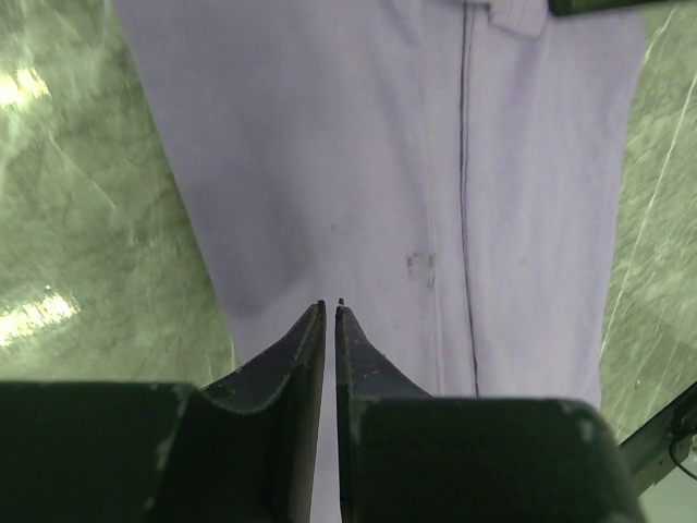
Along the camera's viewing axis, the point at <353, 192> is 0.178 metres out.
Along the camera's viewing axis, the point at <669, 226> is 0.317 metres out.
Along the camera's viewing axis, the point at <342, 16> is 0.154 metres out.
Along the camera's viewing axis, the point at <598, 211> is 0.264 metres out.
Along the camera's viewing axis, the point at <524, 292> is 0.255 metres out.
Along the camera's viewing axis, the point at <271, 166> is 0.159 metres out.
